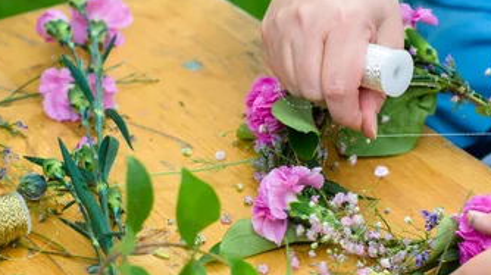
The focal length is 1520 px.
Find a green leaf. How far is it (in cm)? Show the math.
Position in the image: (396, 127)
Edge pixels: (346, 155), (437, 96)
Apparent span = √((437 − 346)² + (155 − 96)²) = 108 px
True span ≈ 6.0 cm
Depth = focal length × true span / apparent span = 1520 × 6.0 / 108 = 84.4 cm
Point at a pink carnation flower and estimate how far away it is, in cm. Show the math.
Position in the image: (62, 90)
Edge pixels: (40, 93), (118, 90)
Apparent span = √((118 − 40)² + (93 − 90)²) = 78 px
True span ≈ 4.4 cm
Depth = focal length × true span / apparent span = 1520 × 4.4 / 78 = 85.7 cm
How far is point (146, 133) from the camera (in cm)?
85.2
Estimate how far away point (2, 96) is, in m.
0.883
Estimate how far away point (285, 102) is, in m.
0.795
